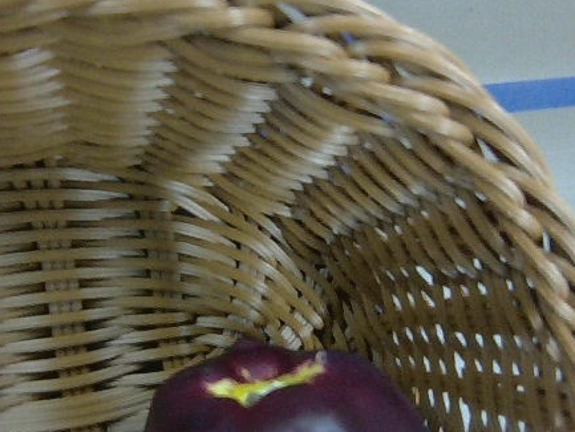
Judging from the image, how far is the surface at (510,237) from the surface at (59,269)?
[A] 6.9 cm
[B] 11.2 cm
B
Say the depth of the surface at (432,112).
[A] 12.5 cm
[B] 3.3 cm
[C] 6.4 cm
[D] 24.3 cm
A
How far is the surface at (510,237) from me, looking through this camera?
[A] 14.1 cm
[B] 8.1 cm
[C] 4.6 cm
A
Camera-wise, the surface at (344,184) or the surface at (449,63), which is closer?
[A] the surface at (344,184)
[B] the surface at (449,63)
B
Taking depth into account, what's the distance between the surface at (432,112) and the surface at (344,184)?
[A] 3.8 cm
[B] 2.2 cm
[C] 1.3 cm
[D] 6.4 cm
A
